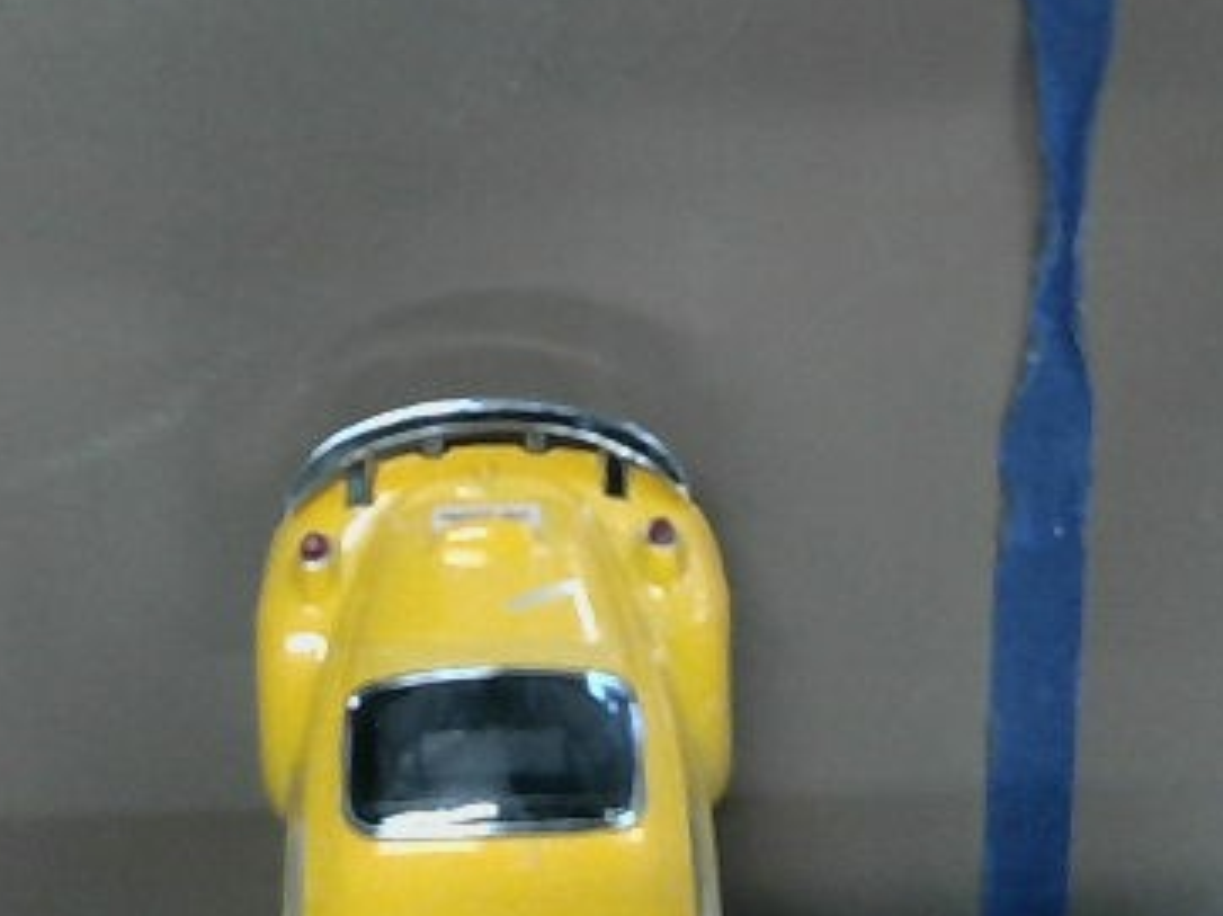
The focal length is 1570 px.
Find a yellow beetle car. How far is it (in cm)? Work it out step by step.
Position in the image: (498, 738)
Opposite edges: (287, 838), (709, 833)
Span in pixels = sqrt((709 - 287)**2 + (838 - 833)**2) = 422 px
Physical span ~ 3.8 cm
Distance from the camera = focal length * physical span / span in pixels = 1570 * 3.8 / 422 = 14.1 cm
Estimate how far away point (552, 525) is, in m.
0.149
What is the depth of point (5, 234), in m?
0.166
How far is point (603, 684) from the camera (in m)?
0.140
